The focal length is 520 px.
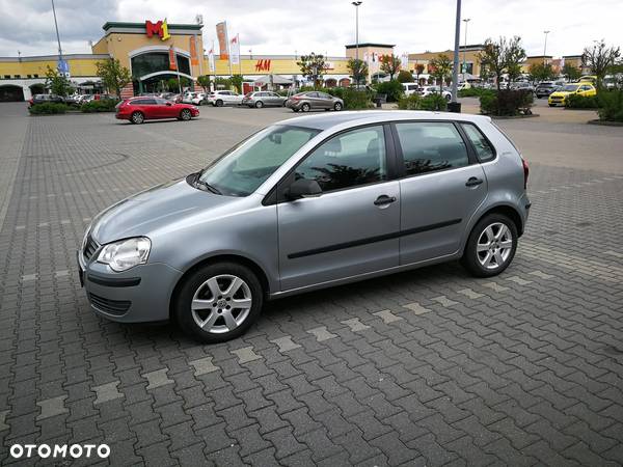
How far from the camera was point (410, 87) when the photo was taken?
2005 inches

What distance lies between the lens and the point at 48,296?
16.5 feet

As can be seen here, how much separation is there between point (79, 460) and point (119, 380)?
0.79 m

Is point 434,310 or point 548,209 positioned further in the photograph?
point 548,209

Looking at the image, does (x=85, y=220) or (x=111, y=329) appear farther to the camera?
(x=85, y=220)

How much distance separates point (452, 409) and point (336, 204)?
5.87 ft

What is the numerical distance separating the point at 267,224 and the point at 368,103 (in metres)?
33.3

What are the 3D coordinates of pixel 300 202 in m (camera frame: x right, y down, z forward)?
(-0.09, -0.24, 4.05)

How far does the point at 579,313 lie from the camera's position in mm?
4367

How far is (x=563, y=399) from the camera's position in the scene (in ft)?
10.5

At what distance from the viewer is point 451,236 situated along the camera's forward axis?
4.84m

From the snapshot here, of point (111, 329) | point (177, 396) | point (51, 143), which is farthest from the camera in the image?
point (51, 143)

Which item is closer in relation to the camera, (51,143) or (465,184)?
(465,184)

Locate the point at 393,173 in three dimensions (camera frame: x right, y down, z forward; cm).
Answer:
(70, -51, 446)

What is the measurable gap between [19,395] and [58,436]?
0.63 meters

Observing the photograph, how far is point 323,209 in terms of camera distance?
13.5ft

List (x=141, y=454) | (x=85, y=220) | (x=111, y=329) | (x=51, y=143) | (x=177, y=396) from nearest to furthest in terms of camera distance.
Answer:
(x=141, y=454)
(x=177, y=396)
(x=111, y=329)
(x=85, y=220)
(x=51, y=143)

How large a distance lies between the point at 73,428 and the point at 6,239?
16.5ft

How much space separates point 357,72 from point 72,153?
55.3 meters

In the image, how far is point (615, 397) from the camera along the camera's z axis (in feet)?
10.5

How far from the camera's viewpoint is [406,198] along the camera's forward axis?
4477 mm

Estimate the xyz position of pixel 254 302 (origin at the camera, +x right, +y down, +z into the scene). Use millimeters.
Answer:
(-438, 535, 4012)

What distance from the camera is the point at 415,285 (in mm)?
5094
